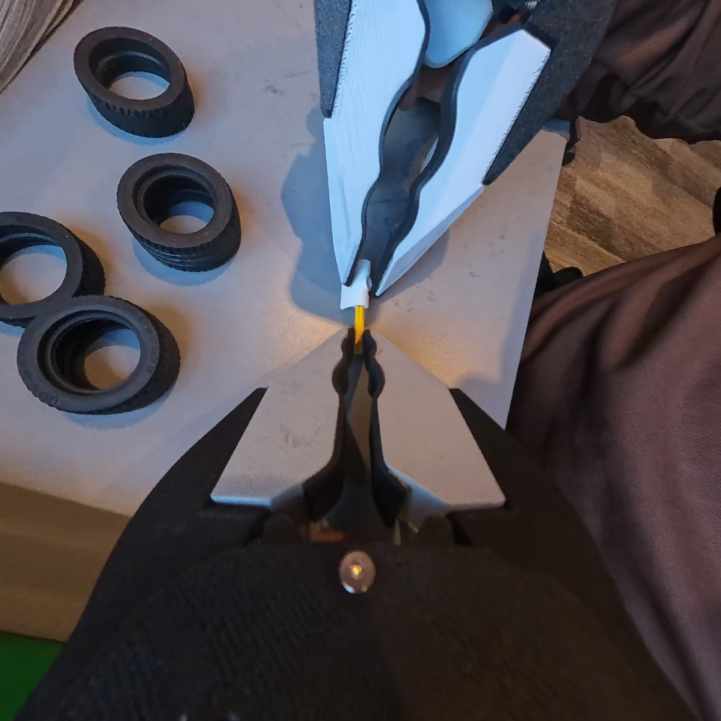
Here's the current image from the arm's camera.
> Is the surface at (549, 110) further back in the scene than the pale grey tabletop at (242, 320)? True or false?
false
